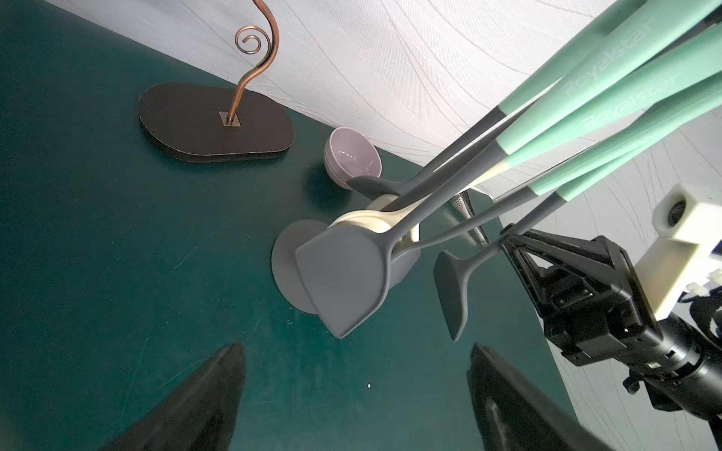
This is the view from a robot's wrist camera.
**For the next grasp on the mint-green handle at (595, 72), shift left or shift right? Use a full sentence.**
Measured against the claw, the mint-green handle at (595, 72) lies right.

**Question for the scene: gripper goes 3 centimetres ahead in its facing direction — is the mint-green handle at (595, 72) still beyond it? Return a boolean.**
true

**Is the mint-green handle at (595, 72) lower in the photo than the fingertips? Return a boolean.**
False.

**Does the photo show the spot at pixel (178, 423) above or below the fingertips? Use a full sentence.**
In the photo, the spot at pixel (178, 423) is below the fingertips.

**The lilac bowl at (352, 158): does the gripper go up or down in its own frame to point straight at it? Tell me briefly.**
It's down in the gripper's frame.

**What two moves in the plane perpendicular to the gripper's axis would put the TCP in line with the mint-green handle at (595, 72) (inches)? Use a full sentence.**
It's 3.9 inches right and 3.6 inches up in the gripper's frame.

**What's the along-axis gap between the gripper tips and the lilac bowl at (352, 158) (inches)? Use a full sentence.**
The forward offset of the lilac bowl at (352, 158) from the gripper's fingertips along the gripper's axis is 17.0 inches.

